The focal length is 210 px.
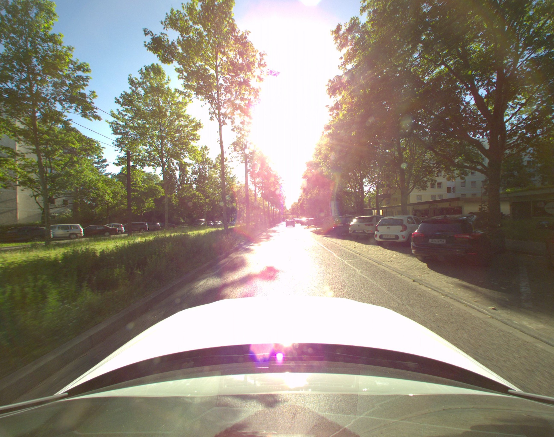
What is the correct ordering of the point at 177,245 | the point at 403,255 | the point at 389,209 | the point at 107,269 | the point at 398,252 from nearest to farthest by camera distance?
the point at 107,269, the point at 177,245, the point at 403,255, the point at 398,252, the point at 389,209

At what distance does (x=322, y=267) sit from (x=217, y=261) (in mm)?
3688

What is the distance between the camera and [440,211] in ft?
122

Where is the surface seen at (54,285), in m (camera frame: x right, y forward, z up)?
(-2.93, 2.68, -0.88)

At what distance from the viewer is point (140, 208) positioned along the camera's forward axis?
42.7 meters

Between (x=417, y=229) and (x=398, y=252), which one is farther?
(x=398, y=252)

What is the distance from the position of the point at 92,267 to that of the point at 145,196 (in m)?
42.3

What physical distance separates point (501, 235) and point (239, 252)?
10.1 meters

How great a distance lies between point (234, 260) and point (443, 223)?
7.68 m

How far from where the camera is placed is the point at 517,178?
109 ft

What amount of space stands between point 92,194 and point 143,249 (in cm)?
3936

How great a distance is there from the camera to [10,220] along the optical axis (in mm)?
31630

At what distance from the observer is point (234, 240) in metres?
11.5

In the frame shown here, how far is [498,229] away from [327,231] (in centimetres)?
1377

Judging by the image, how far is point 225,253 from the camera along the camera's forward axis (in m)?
8.62

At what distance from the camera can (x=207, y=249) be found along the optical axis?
7557mm

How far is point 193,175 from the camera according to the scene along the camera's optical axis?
3933 cm

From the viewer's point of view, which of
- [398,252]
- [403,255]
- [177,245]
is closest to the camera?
[177,245]

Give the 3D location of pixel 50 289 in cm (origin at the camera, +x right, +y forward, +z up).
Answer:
(-326, 293, -101)

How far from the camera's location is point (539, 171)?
32624 millimetres

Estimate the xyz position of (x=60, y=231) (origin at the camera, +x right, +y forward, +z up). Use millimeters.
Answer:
(-23353, 21950, -1515)

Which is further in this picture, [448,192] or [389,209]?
[389,209]

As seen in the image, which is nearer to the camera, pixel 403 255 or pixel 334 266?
pixel 334 266
